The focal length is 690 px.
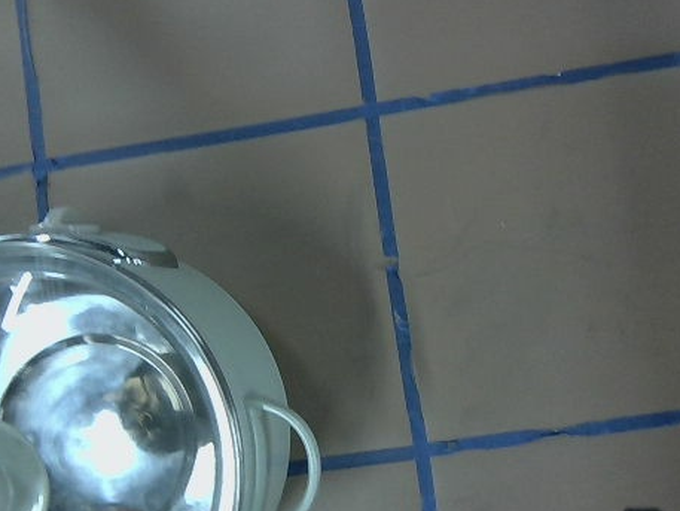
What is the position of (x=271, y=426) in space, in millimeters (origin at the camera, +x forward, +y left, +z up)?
(384, 38, -96)

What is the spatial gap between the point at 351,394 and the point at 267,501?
0.11 meters

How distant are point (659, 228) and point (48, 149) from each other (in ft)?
1.41

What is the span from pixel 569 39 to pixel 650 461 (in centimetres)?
28.7

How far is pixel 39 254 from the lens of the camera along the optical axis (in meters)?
0.37

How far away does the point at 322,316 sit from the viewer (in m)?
0.47

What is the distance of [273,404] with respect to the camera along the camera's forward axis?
363 mm

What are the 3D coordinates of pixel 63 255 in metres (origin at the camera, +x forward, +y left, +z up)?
(0.367, 0.146, 0.000)

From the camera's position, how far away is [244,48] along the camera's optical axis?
0.49 meters

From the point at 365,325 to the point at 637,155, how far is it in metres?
0.21

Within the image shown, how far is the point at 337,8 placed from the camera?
486 mm

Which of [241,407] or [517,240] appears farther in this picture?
[517,240]

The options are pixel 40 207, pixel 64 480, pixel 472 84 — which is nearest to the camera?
pixel 64 480

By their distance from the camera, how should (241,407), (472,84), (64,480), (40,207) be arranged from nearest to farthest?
(241,407)
(64,480)
(472,84)
(40,207)

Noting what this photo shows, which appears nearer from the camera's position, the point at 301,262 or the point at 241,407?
the point at 241,407

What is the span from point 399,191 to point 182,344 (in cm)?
19.2

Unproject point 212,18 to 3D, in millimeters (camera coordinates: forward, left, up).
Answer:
(496, 91, 168)

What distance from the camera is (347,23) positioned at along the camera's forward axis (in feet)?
1.59

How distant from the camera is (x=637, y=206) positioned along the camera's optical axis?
454 millimetres

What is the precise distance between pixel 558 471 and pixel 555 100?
249mm

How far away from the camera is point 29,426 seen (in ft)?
1.45

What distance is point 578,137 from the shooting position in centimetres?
46.1

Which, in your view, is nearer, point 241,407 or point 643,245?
point 241,407
